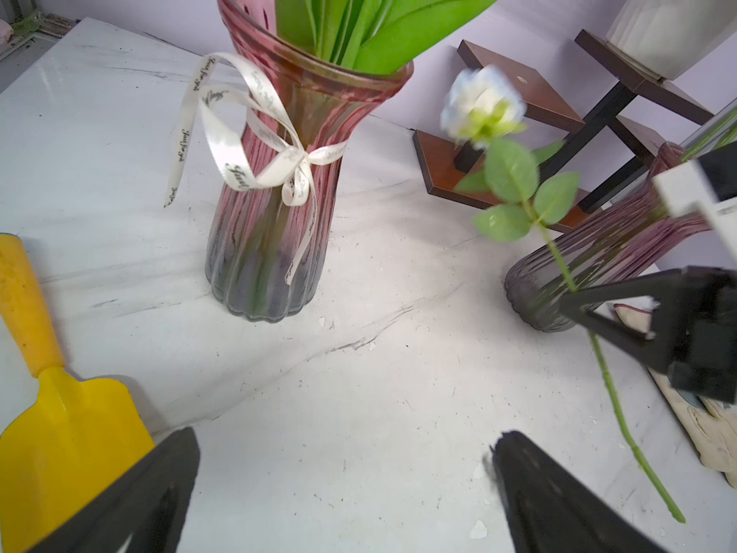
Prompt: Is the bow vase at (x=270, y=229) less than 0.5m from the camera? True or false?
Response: true

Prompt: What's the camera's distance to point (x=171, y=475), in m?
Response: 0.076m

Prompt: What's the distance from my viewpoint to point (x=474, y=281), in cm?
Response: 43.4cm

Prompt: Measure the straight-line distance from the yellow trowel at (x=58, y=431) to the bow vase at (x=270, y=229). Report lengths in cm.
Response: 17.6cm

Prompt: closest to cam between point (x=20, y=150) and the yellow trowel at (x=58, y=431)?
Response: the yellow trowel at (x=58, y=431)

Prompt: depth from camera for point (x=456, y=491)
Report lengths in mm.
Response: 272mm

